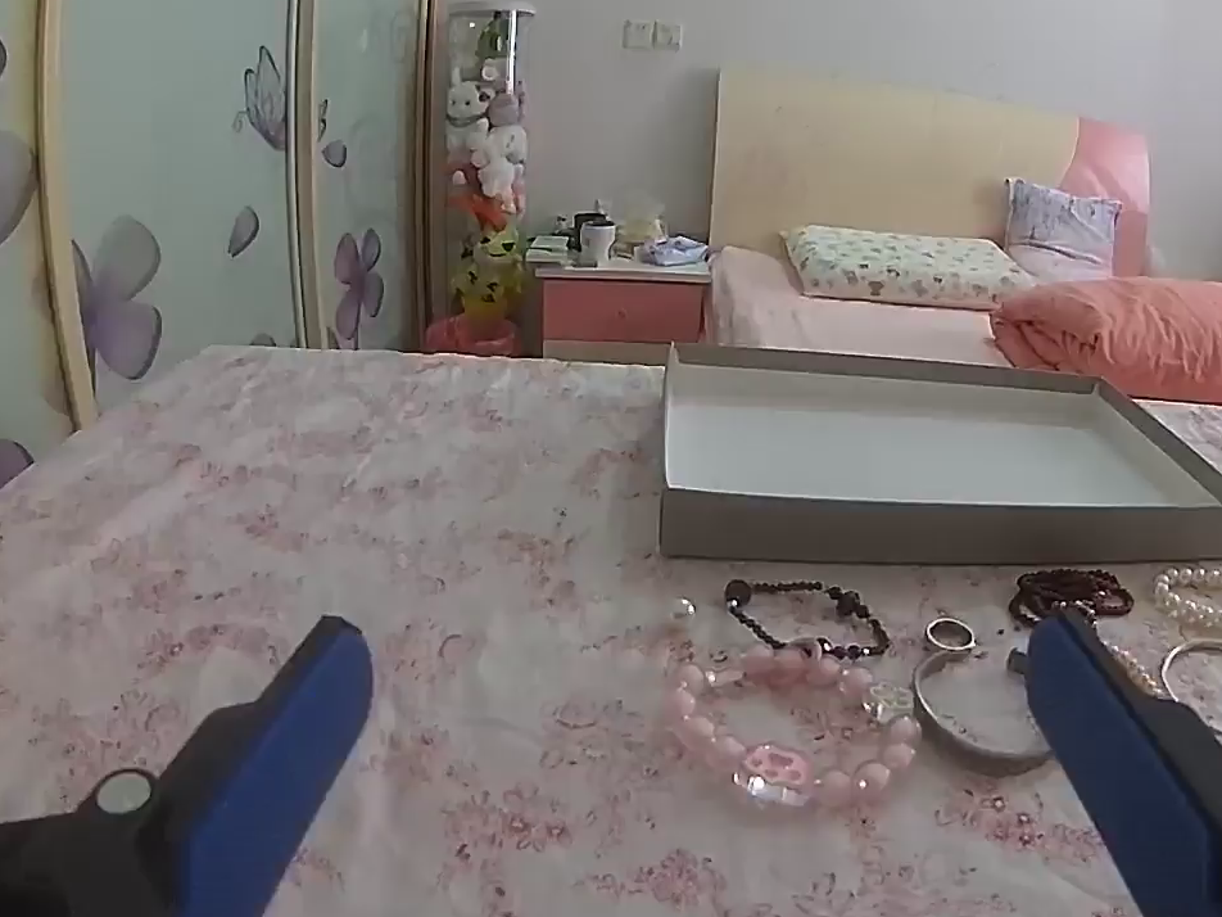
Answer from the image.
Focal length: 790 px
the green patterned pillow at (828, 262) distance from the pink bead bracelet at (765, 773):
182.5 cm.
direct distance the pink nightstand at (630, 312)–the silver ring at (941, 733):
190.2 cm.
